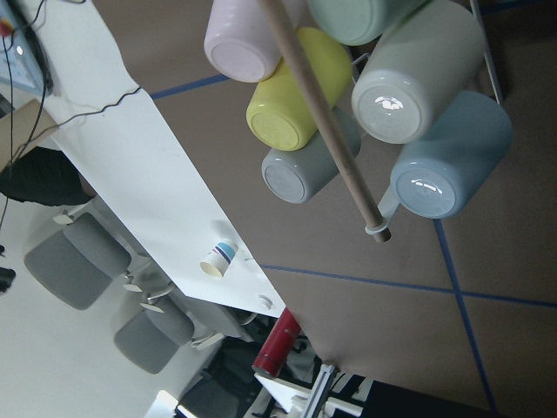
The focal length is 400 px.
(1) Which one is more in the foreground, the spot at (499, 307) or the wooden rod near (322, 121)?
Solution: the wooden rod near (322, 121)
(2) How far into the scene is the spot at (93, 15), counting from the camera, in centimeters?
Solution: about 74.5 cm
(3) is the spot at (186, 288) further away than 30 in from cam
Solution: yes
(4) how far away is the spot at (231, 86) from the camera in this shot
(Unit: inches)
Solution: about 21.6 in
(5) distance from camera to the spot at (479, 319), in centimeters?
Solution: about 63.1 cm
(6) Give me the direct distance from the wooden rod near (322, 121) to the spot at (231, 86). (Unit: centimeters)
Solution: about 30.2 cm
